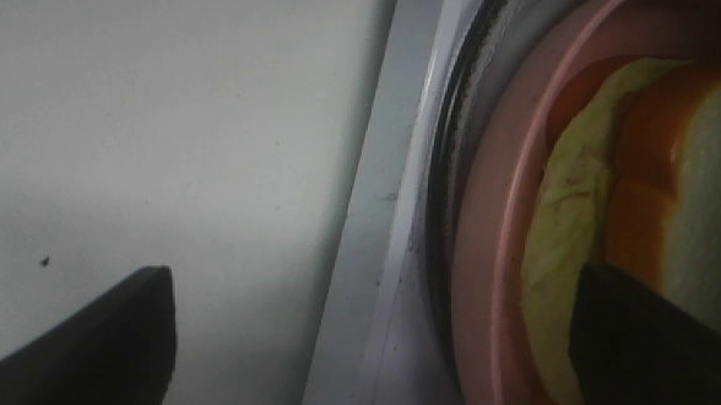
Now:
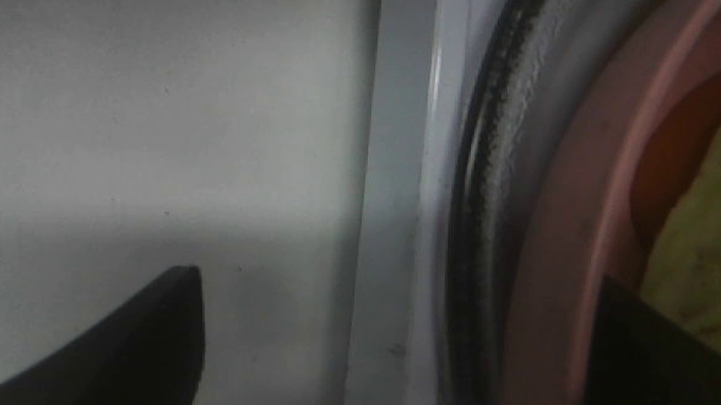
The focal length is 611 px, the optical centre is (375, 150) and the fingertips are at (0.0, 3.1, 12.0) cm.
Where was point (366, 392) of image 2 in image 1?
[361, 228]
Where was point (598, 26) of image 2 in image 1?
[544, 11]
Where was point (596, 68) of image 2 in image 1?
[538, 38]
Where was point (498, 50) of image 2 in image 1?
[485, 12]
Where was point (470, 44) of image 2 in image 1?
[466, 6]
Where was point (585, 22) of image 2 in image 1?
[536, 7]
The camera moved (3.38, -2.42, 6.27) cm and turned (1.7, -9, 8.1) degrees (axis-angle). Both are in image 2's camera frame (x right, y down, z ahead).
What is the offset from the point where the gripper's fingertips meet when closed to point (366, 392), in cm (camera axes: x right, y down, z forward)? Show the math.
Match in image 1: (361, 228)
Lens distortion: small
Corrected for the turn = (361, 228) rotated by (-1.7, 9, -8.1) degrees = (470, 242)
Parallax in y = 242 − 392 = -150 px
Pixels from centre = 242 − 150 = 92 px
Depth = (focal length × move down − pixels from centre × move ahead) ÷ parallax = (611 × (-2.42) − 92 × 6.27) ÷ (-150) = (-1478.62 − 576.84) ÷ (-150) = -2055.46 ÷ (-150) = 13.7 cm
Right of the camera = (x − centre x) × depth ÷ focal length = (366 − 375) × 13.7 ÷ 611 = -0.2 cm
Down from the camera = (y − centre y) × depth ÷ focal length = (392 − 150) × 13.7 ÷ 611 = 5.4 cm
From the fingertips = (right, down, depth) − fingertips = (-0.2, 5.4, 13.7) − (0.0, 3.1, 12.0) = (-0.2, 2.3, 1.7) cm
Between the fingers? no
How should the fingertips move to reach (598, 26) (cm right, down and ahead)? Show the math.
Match in image 1: (544, 11)
Lens distortion: small
Corrected for the turn = (544, 11) rotated by (-1.7, 9, -8.1) degrees = (629, -8)
Parallax in y = -8 − 26 = -34 px
Pixels from centre = -8 − 150 = -158 px
Depth = (focal length × move down − pixels from centre × move ahead) ÷ parallax = (611 × (-2.42) − (-158) × 6.27) ÷ (-34) = (-1478.62 − (-990.66)) ÷ (-34) = -487.96 ÷ (-34) = 14.4 cm
Right of the camera = (x − centre x) × depth ÷ focal length = (598 − 375) × 14.4 ÷ 611 = 5.3 cm
Down from the camera = (y − centre y) × depth ÷ focal length = (26 − 150) × 14.4 ÷ 611 = -2.9 cm
From the fingertips = (right, down, depth) − fingertips = (5.3, -2.9, 14.4) − (0.0, 3.1, 12.0) = (5.3, -6.0, 2.4) cm
Between the fingers? no
